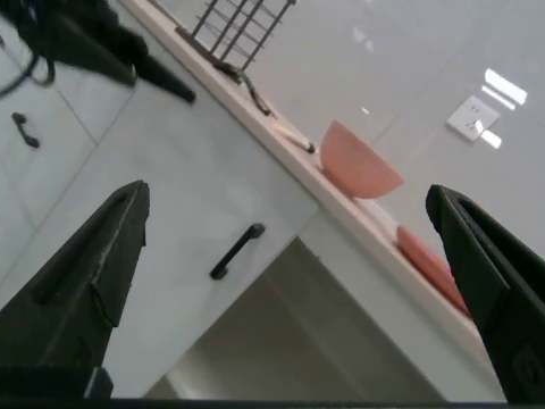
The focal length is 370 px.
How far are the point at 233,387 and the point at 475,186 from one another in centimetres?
71.8

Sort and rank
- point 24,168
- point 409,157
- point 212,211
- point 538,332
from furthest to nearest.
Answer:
point 409,157
point 24,168
point 212,211
point 538,332

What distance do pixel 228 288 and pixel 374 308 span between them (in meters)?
0.193

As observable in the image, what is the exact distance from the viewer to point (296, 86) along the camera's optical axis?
1.137 metres

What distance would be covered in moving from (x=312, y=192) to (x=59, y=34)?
299 mm

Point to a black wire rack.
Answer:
[241, 23]

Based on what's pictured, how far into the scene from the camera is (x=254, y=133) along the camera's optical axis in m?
0.492

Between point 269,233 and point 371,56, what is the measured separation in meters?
0.782

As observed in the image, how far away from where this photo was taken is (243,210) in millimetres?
505

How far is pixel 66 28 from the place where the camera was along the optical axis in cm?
29.1

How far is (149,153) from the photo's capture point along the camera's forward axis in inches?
23.29

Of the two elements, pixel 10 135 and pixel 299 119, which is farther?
pixel 299 119

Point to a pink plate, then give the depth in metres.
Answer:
(429, 264), 0.432 metres

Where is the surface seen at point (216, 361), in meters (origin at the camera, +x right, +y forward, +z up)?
(-0.106, 0.685, -0.293)

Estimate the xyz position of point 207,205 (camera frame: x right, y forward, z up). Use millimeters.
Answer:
(-95, 531, -1)

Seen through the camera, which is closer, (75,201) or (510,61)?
(75,201)

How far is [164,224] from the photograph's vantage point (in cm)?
56.2

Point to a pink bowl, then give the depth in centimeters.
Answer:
(362,163), 51.7 centimeters

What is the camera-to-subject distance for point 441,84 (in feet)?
3.177

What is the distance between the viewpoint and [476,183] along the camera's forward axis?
911mm
